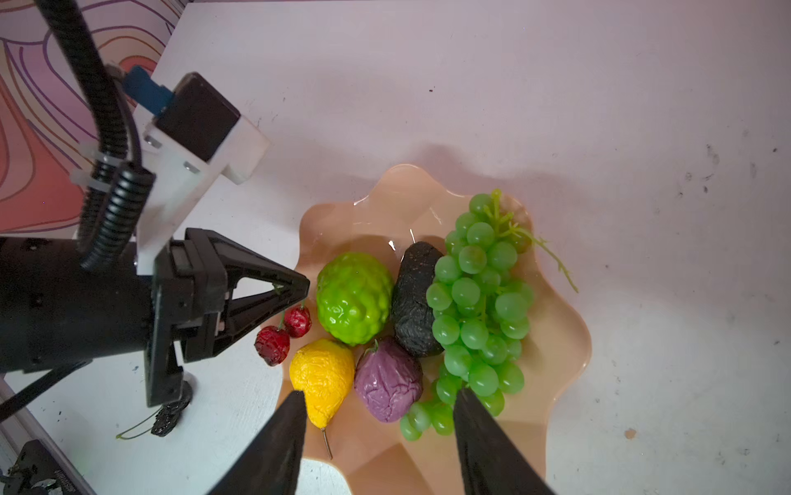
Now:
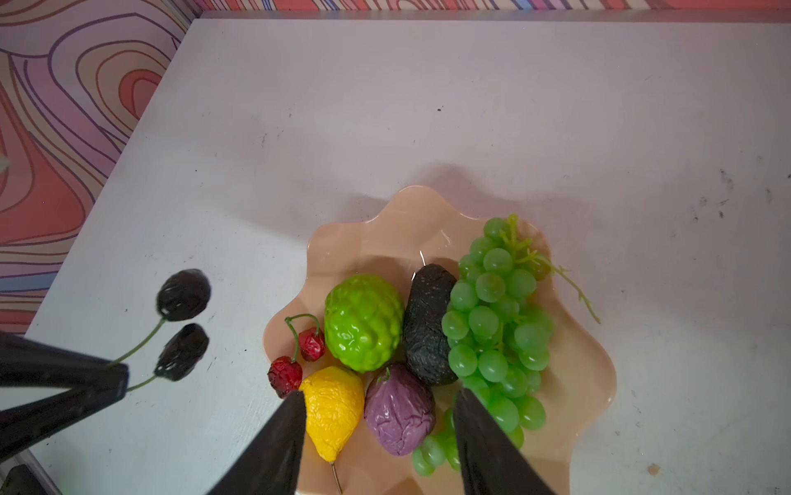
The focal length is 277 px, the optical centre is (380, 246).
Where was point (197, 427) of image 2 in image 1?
[198, 402]
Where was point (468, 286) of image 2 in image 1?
[451, 259]
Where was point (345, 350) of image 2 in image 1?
[335, 323]
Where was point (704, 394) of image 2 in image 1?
[681, 362]
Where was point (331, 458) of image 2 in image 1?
[322, 424]
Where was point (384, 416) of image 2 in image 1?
[373, 385]
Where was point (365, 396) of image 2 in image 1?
[355, 367]
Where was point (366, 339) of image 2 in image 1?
[355, 312]
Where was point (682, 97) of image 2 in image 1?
[671, 73]
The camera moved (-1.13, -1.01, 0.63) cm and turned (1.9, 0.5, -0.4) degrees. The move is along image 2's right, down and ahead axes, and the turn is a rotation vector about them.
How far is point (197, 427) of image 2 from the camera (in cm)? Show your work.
Same point in image 1: (198, 402)
Lens distortion: small, but non-square pixels can throw off triangulation
Estimated depth ≈ 31.5 cm
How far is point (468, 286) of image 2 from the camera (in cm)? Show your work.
Same point in image 1: (451, 259)
Lens distortion: small
With the camera's turn undone = (451, 259) rotated by (-1.9, -0.5, 0.4) degrees = (448, 269)
Shift in x = 448 - 468 = -20 px
Pixels from centre = 448 - 380 = 68 px
Depth = (focal length · move right - pixels from centre · move ahead) / shift = (277 · (-1.13) - 68 · 0.63) / (-20) = (-313.01 - 42.84) / (-20) = -355.85 / (-20) = 17.8 cm
